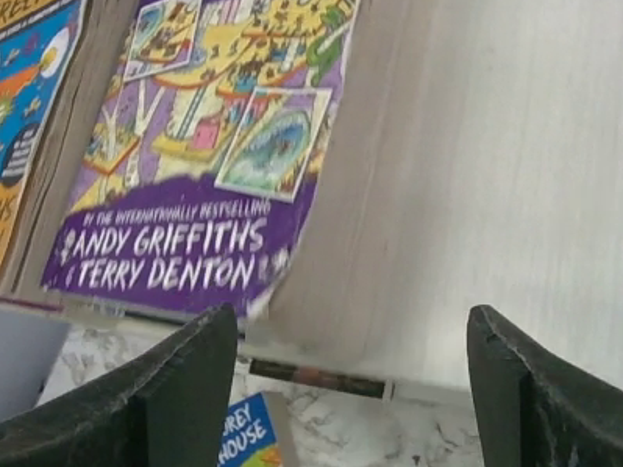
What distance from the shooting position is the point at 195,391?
0.119 m

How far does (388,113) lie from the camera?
21.6 cm

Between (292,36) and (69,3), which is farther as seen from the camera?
(69,3)

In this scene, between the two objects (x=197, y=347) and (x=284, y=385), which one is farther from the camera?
(x=284, y=385)

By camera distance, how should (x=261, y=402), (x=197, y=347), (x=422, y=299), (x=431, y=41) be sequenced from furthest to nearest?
(x=261, y=402) → (x=431, y=41) → (x=422, y=299) → (x=197, y=347)

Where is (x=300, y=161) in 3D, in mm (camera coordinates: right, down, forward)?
(-3, -23, 195)

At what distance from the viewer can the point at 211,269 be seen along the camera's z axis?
20.0 cm

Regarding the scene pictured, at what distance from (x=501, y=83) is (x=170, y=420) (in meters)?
0.174

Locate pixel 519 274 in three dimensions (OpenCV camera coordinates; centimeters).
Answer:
(6.8, 1.3, 19.6)

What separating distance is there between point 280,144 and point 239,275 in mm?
45

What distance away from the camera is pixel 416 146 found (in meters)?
0.231

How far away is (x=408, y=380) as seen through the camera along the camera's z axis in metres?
0.204

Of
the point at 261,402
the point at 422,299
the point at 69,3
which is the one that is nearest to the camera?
the point at 422,299

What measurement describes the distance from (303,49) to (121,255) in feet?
0.325

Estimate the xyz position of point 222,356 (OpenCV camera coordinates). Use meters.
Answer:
(-0.020, 0.028, 0.139)

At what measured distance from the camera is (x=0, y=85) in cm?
31.0

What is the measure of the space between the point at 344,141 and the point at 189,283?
6.8 centimetres

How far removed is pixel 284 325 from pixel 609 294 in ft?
0.326

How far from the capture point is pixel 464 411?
534 mm

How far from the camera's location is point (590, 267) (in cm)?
18.4

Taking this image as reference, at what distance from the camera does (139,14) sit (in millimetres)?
280

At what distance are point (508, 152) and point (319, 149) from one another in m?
0.070

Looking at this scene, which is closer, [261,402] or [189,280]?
[189,280]
